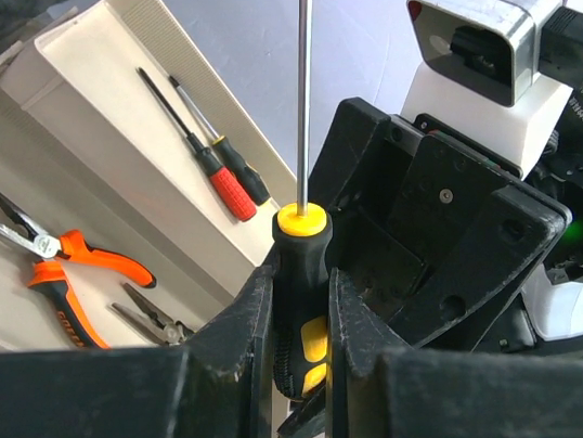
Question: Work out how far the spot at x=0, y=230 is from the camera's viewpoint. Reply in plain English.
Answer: 279 millimeters, roughly.

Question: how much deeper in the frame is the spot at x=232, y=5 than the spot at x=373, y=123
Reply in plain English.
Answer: Looks like 441 millimeters.

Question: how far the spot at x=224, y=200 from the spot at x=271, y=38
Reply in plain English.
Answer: Best guess: 326 millimeters.

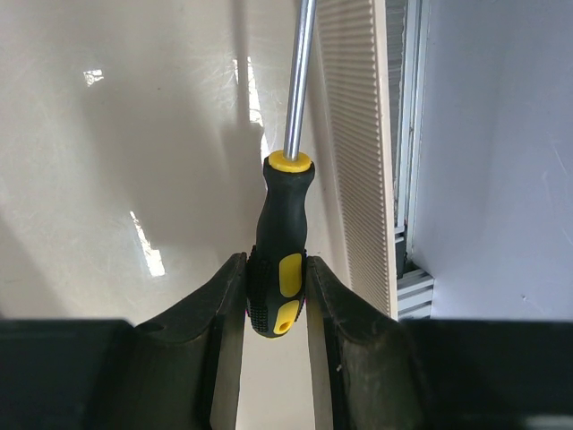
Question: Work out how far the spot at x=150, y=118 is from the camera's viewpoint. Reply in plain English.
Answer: 132 millimeters, roughly.

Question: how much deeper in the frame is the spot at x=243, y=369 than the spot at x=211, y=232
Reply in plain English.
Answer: Looks like 39 millimeters.

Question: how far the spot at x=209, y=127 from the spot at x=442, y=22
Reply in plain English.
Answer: Best guess: 341 millimeters.

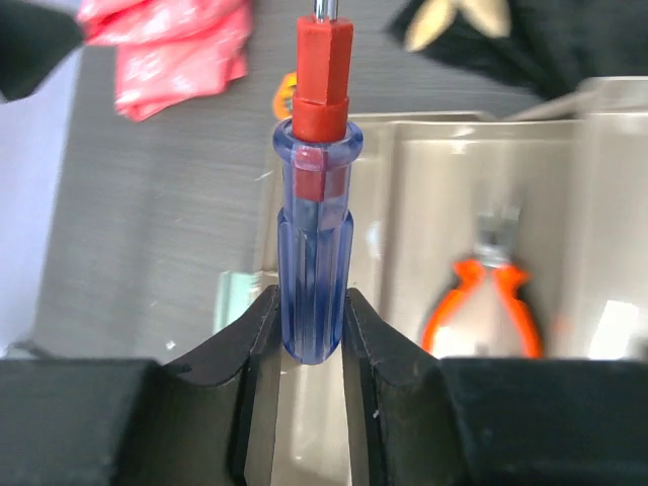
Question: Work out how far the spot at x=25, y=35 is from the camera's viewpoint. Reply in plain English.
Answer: 212 millimeters, roughly.

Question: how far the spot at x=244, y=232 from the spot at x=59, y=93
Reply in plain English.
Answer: Best guess: 477 millimeters.

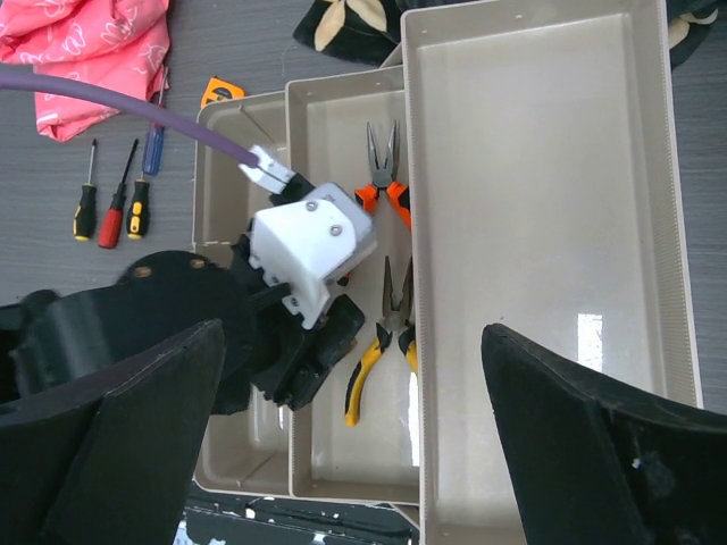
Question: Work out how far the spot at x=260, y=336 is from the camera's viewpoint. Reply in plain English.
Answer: 260 millimeters, roughly.

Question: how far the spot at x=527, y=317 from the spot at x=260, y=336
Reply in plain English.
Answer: Best guess: 193 millimeters.

